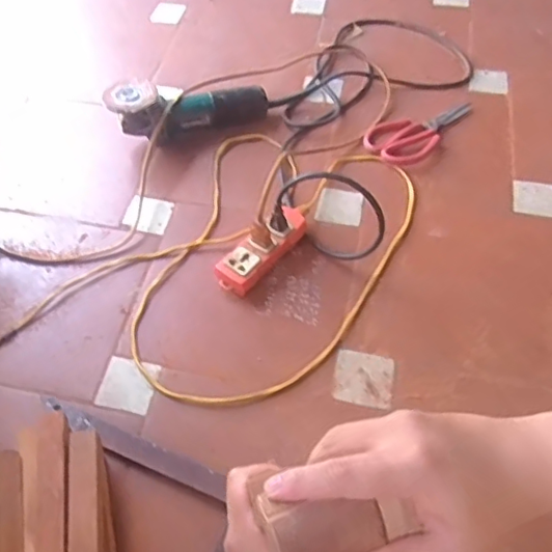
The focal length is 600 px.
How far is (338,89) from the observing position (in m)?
1.242

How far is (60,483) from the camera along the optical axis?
651mm

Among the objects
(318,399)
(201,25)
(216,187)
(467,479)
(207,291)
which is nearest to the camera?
(467,479)

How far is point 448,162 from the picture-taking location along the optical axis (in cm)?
108.5

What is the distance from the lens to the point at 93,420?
2.489 feet

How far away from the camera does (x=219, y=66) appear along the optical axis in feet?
4.212

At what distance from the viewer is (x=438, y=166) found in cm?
107.5

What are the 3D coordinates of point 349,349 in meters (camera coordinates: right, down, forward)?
(0.098, 0.100, 0.840)

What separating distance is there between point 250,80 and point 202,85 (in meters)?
0.094

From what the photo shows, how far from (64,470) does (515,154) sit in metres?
0.894

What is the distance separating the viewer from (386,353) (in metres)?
0.841

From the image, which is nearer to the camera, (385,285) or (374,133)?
(385,285)

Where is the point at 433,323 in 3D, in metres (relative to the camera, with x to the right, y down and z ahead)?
(0.218, 0.067, 0.879)

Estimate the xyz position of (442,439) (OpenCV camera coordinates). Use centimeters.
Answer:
(8.9, 8.9, 33.8)

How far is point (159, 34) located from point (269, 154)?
48.1 cm

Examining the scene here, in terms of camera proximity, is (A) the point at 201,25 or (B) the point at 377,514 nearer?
(B) the point at 377,514

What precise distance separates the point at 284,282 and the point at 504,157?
470 millimetres

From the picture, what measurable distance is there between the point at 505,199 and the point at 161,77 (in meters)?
0.724

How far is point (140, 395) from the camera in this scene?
792 millimetres

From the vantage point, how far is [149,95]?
1.029 m

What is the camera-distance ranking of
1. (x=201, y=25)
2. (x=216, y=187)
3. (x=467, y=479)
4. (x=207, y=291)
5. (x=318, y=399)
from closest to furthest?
(x=467, y=479) → (x=318, y=399) → (x=207, y=291) → (x=216, y=187) → (x=201, y=25)

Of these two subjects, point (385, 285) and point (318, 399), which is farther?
point (385, 285)

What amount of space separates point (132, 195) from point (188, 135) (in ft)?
0.550
